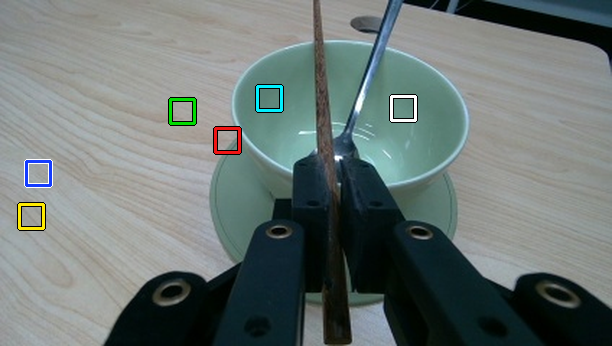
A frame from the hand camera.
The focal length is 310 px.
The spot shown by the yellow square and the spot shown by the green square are twelve centimetres apart.
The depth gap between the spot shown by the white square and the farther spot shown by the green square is six centimetres.
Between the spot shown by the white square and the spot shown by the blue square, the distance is twenty-five centimetres.
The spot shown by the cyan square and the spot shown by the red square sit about six centimetres from each other.
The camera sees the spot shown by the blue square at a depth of twenty-two centimetres.
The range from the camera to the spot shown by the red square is twenty-four centimetres.
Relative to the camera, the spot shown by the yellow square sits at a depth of nineteen centimetres.
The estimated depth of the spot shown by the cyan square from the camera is nineteen centimetres.
